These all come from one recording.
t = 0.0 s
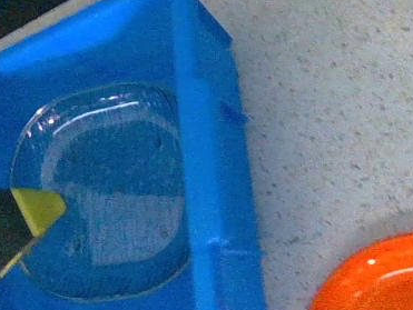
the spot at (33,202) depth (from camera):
29.0 cm
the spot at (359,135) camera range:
28.2 cm
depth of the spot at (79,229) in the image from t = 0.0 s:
36.3 cm
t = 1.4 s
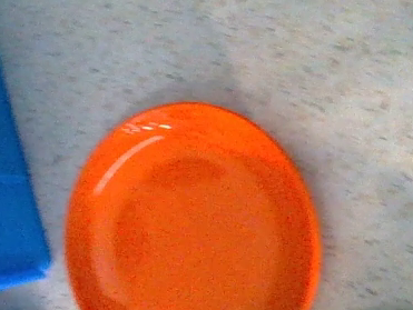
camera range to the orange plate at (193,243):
24.0 cm
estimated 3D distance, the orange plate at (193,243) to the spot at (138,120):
7.5 cm
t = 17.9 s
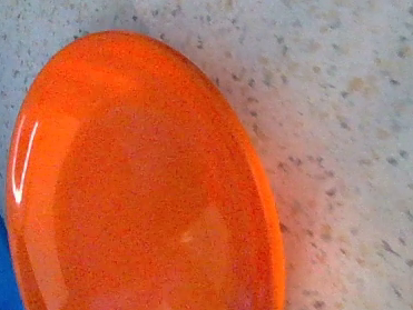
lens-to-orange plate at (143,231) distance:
16.4 cm
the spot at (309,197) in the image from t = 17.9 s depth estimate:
12.4 cm
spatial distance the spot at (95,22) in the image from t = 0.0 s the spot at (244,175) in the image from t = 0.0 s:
14.2 cm
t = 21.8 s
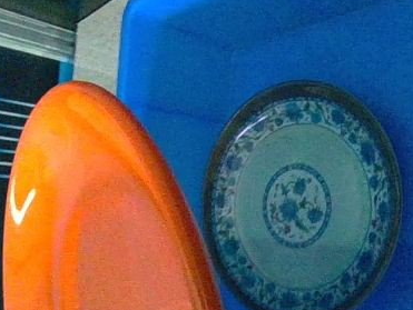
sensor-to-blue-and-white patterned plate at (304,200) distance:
27.1 cm
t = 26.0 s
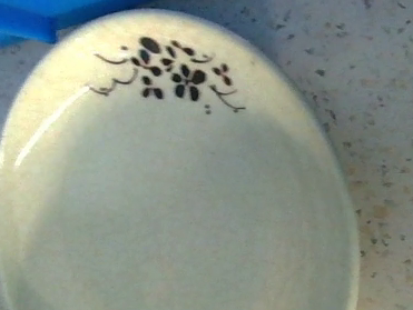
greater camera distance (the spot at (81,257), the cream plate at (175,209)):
the spot at (81,257)
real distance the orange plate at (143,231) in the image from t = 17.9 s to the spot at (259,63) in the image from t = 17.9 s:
7.6 cm
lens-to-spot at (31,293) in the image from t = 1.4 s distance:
29.1 cm
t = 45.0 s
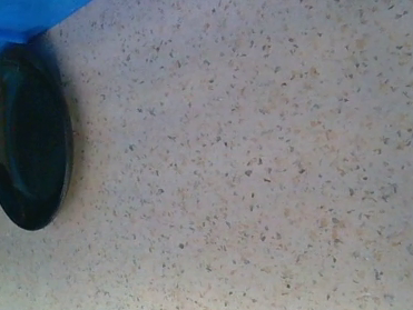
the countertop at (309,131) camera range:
20.1 cm
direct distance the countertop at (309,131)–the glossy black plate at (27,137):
26.9 cm
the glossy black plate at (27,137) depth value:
38.0 cm
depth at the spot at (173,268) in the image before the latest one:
16.3 cm
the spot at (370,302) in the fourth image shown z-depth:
23.4 cm
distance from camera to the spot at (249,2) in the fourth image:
26.6 cm
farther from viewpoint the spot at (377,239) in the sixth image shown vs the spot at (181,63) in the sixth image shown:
the spot at (181,63) in the sixth image shown
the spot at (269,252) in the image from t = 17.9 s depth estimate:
11.7 cm
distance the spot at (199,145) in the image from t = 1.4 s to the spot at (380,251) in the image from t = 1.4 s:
10.7 cm
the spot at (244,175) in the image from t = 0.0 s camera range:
30.0 cm
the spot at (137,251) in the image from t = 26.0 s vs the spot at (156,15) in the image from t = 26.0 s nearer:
the spot at (156,15) in the image from t = 26.0 s
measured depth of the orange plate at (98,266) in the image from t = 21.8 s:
14.9 cm
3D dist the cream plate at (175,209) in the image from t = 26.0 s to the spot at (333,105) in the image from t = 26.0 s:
6.8 cm
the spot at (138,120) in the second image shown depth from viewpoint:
24.4 cm
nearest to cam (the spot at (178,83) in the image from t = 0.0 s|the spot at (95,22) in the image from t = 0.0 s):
the spot at (178,83) in the image from t = 0.0 s
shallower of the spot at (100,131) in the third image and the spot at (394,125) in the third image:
the spot at (394,125) in the third image
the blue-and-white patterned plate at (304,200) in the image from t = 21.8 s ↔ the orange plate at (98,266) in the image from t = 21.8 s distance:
15.7 cm
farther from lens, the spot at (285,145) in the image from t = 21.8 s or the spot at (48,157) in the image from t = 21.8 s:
the spot at (285,145) in the image from t = 21.8 s
